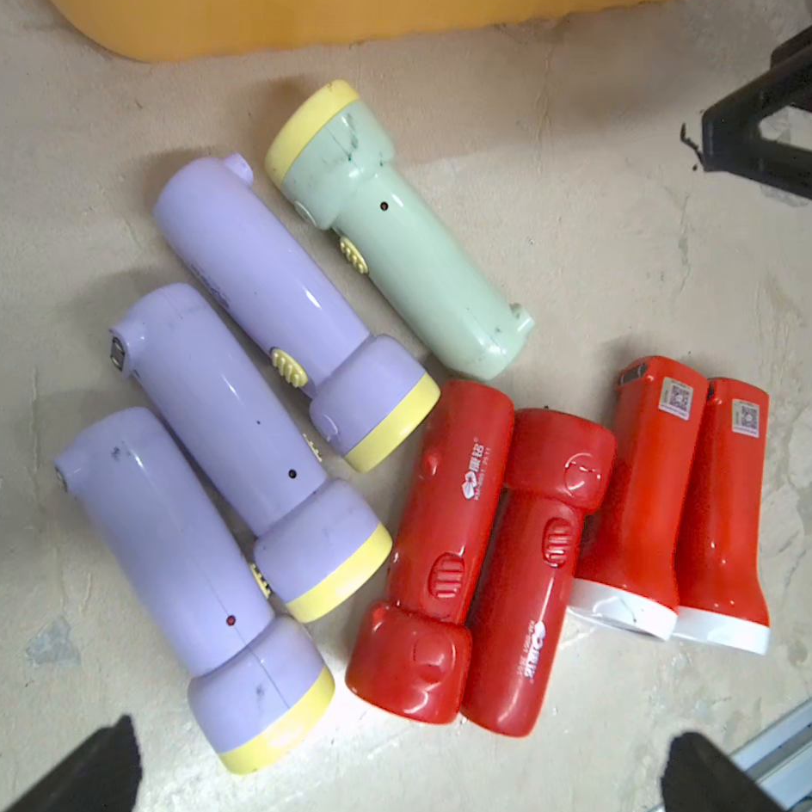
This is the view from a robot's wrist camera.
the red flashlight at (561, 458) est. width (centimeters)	3.2
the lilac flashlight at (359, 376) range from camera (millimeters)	209
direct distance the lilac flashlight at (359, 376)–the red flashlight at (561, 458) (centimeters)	8.5
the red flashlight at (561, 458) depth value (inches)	8.9
